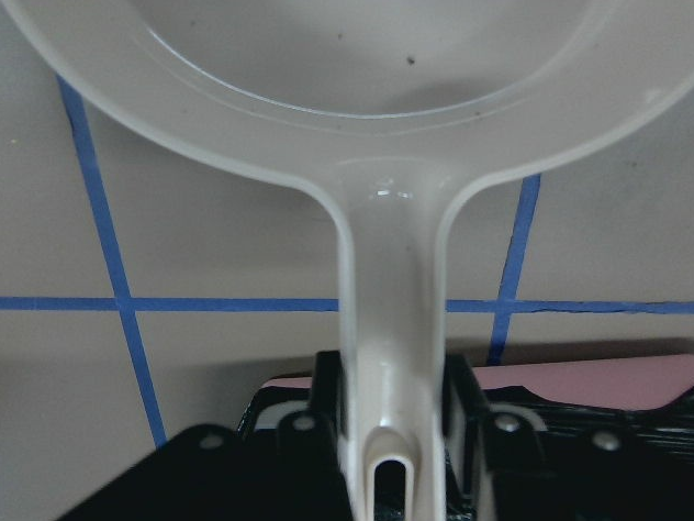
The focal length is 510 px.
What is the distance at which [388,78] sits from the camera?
0.602 ft

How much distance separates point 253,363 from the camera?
30.8cm

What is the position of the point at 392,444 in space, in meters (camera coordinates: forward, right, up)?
(0.148, 0.013, -0.054)

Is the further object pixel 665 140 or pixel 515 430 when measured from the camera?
pixel 665 140

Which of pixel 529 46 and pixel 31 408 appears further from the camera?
pixel 31 408

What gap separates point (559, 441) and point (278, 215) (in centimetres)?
19.1

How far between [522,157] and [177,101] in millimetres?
101

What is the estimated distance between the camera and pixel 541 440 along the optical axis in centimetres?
9.9

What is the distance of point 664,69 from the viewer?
0.137 meters

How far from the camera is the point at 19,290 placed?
0.925 ft

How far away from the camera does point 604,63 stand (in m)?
0.156

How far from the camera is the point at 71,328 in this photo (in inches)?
11.64

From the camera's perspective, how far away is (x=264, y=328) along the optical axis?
0.971 feet

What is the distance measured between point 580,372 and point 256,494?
279 millimetres

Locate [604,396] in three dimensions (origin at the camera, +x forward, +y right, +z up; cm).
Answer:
(30.7, 15.7, -8.3)

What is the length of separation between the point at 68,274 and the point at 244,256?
0.316 feet

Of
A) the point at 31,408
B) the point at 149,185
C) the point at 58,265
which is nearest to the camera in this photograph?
the point at 149,185

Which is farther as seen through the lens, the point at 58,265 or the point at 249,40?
the point at 58,265

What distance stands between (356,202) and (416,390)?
5.8 cm

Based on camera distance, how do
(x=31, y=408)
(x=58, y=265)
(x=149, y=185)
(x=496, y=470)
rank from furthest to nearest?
(x=31, y=408) → (x=58, y=265) → (x=149, y=185) → (x=496, y=470)

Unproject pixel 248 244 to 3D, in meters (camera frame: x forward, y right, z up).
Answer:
(0.270, -0.052, 0.008)

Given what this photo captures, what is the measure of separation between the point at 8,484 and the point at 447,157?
0.400 metres

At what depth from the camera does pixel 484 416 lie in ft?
0.353
